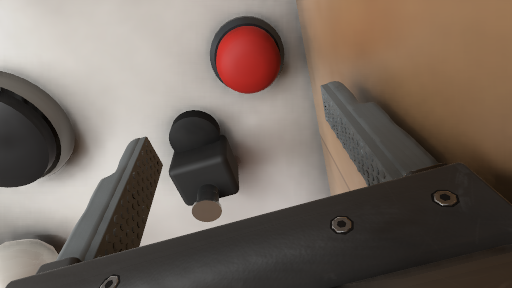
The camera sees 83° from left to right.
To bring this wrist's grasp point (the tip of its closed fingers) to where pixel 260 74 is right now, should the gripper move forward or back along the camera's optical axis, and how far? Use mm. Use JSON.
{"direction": "forward", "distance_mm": 77}

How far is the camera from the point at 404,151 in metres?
0.09

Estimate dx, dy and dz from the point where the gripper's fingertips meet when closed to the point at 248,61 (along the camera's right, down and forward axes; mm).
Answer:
(4, -54, 71)

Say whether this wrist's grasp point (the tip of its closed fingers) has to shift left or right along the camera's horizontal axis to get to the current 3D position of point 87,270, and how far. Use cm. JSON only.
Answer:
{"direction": "left", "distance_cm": 2.9}

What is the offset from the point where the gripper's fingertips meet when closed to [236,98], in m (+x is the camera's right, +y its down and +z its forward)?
(-0.009, -0.034, 0.123)

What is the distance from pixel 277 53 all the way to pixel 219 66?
0.154 ft

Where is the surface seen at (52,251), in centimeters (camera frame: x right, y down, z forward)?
(-23.2, 12.2, 33.1)

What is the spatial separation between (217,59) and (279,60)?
0.05 meters

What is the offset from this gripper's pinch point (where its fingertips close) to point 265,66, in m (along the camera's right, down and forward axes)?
(0.017, -0.052, 0.075)

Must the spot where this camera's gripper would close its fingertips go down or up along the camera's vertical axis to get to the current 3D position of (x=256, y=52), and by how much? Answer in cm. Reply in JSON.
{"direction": "up", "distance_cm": 6.1}

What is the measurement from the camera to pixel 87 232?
0.10m

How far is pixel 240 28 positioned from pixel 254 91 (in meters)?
0.05

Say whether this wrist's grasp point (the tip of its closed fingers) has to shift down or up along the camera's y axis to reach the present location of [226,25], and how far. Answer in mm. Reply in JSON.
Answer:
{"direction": "up", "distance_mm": 86}

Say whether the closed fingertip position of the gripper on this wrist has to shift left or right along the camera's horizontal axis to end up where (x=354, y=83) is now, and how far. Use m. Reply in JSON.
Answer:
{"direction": "right", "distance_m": 0.059}

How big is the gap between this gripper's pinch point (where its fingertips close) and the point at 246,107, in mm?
131

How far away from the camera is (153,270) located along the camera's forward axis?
6.2cm

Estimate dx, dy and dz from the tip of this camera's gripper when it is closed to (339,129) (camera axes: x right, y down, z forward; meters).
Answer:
(0.046, 0.003, -0.025)

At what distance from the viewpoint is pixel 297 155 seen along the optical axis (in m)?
0.32

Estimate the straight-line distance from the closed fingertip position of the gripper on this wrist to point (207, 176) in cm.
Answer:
12.4

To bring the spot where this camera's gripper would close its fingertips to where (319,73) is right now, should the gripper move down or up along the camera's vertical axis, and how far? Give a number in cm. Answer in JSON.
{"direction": "up", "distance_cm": 4.5}
